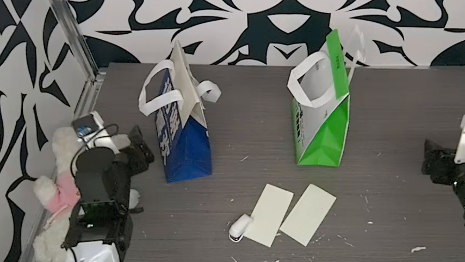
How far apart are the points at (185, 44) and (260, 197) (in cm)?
51.3
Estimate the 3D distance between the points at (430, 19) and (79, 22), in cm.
97.5
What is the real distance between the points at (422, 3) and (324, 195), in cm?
58.2
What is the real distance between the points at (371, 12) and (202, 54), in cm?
50.1
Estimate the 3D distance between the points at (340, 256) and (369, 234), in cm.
8.3
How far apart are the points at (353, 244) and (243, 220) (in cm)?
24.5
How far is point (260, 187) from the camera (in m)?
0.985
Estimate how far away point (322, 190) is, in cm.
97.8
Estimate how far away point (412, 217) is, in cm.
93.1
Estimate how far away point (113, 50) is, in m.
1.214
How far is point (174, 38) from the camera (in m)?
1.192
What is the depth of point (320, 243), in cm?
90.0
